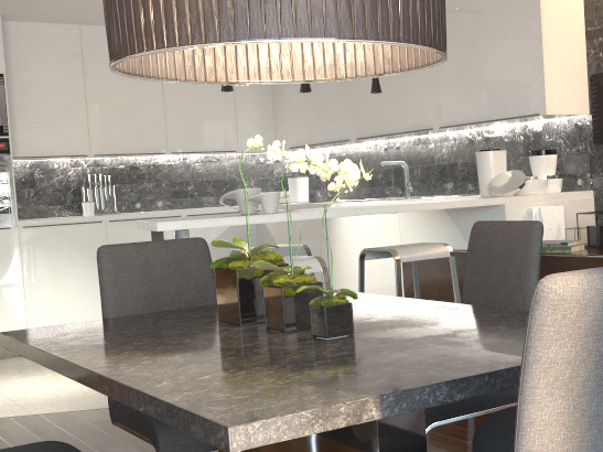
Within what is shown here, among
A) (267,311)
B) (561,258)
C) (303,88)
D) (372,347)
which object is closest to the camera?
(372,347)

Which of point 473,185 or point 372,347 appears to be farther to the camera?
point 473,185

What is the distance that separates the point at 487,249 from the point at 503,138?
3.41 m

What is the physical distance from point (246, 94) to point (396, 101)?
2067 mm

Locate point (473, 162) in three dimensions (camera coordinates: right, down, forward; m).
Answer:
(1.20, -0.45, 6.79)

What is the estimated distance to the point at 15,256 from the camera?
766cm

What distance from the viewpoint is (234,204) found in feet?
29.7

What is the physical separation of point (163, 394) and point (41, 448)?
0.98 m

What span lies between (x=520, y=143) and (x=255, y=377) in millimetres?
4755

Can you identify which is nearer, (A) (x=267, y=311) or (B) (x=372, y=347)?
(B) (x=372, y=347)

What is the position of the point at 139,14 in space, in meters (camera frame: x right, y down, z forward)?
(-0.33, -0.44, 2.16)

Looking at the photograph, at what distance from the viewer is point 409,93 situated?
6863 mm

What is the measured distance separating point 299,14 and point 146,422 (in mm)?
1425

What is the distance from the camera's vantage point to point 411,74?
6819mm

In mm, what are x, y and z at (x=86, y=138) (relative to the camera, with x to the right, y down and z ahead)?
(-1646, -688, 8135)

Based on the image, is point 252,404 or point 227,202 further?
point 227,202

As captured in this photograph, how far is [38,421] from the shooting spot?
5351 mm

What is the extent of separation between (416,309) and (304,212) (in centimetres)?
224

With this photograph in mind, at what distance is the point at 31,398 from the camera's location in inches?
236

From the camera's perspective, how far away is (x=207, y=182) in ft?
29.3

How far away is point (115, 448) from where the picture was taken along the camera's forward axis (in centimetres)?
461

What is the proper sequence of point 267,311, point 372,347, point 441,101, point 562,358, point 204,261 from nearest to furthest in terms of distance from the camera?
1. point 562,358
2. point 372,347
3. point 267,311
4. point 204,261
5. point 441,101

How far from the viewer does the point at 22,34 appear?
7931 mm
